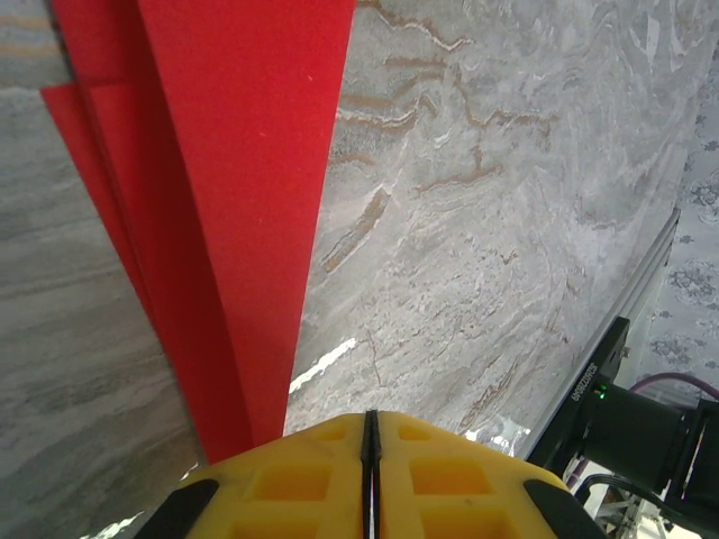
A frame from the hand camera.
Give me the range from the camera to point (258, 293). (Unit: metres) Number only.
0.082
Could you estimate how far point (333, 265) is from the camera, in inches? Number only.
3.8
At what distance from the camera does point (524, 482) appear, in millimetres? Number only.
62
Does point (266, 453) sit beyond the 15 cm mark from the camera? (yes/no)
no
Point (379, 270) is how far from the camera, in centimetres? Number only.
11.0
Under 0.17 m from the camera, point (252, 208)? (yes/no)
yes
